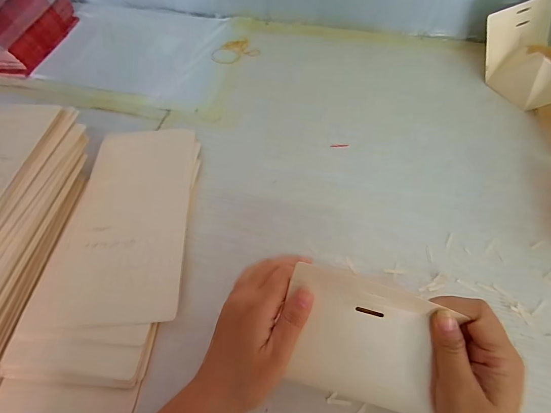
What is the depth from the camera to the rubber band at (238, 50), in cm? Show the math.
Edge pixels: (215, 62), (257, 48)
Actual size across the view ≈ 8.1 cm
Apparent size = √((257 − 215)² + (62 − 48)²) = 44 px
Focal length ≈ 290 px
Distance = focal length × actual size ÷ apparent size = 290 × 8.1 ÷ 44 = 53.4 cm
